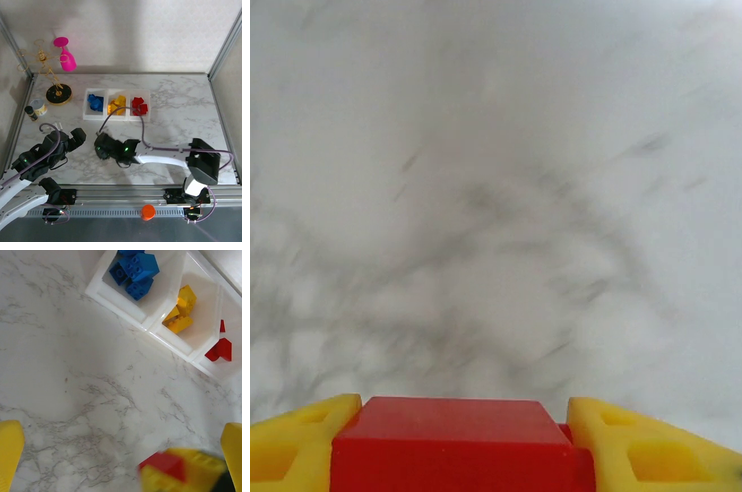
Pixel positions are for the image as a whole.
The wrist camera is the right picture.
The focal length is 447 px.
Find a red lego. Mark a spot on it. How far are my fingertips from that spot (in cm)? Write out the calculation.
Where the fingertips would meet: at (463, 423), depth ≈ 9.3 cm
Red lego: at (452, 430), depth ≈ 7.8 cm
Forward = object depth − fingertip depth = 7.8 − 9.3 = -1.5 cm
Right of the fingertips ≈ -0.2 cm
Down from the fingertips ≈ -0.5 cm
Straight-line distance = √(forward² + right² + down²) = √((-1.5)² + (-0.2)² + (-0.5)²) = 1.6 cm
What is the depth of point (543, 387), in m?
0.191
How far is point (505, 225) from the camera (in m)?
0.212
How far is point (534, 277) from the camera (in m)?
0.204
